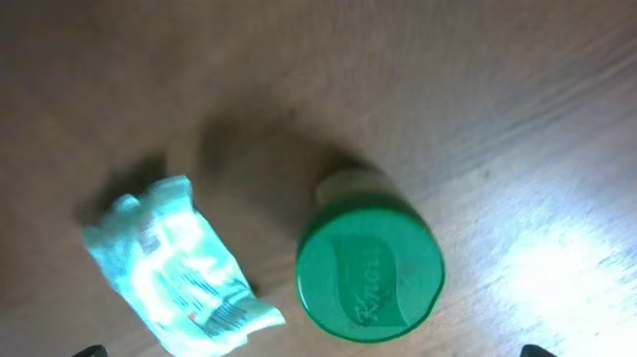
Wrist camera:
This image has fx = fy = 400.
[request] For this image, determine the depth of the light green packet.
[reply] approximately 0.230 metres
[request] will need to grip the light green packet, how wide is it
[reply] approximately 0.062 metres
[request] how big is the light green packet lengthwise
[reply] approximately 0.114 metres
